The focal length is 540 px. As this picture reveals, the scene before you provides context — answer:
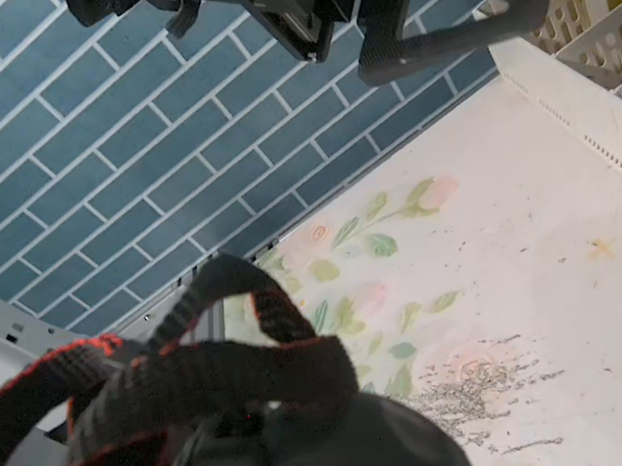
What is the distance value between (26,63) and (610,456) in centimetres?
62.5

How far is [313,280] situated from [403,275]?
0.120 meters

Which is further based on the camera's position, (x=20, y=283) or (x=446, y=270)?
(x=20, y=283)

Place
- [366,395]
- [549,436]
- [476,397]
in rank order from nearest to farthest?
[366,395] < [549,436] < [476,397]

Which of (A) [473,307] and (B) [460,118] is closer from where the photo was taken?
(A) [473,307]

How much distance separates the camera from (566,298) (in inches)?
15.96

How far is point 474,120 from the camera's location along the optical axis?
0.610m

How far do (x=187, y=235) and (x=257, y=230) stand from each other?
0.308ft

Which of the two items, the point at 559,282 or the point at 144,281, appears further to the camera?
the point at 144,281

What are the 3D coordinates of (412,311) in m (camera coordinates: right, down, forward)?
(0.093, 0.067, 0.491)

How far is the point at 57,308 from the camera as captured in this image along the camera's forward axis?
0.762 meters

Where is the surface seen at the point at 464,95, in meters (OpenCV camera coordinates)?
(0.199, -0.164, 0.695)

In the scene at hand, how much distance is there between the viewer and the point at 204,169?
0.687 meters

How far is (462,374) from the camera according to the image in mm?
419

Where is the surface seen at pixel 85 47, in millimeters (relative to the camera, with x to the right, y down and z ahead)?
(-239, -184, 588)

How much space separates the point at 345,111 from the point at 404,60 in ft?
1.530

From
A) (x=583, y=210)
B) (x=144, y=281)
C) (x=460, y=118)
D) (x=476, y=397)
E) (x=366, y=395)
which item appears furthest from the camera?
(x=144, y=281)

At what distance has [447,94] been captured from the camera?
68.4cm

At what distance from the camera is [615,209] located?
16.83 inches

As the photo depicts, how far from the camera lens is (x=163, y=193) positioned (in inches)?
27.42

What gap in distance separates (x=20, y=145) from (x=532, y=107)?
22.41 inches

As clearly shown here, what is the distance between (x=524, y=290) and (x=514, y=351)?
0.051 m

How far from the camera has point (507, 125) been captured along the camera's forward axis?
0.570 m
